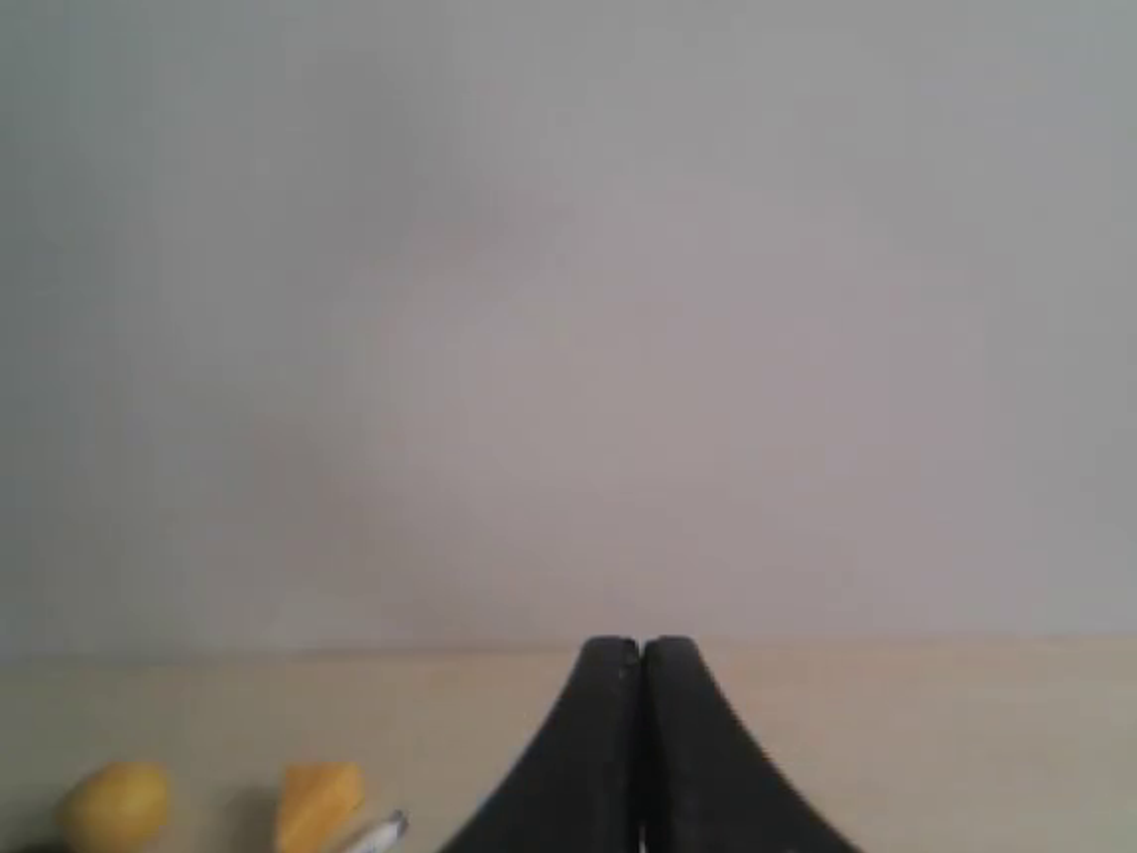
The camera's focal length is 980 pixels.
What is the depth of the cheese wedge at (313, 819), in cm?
62.6
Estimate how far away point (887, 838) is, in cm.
58.7
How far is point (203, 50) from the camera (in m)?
0.551
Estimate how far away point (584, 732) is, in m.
0.091
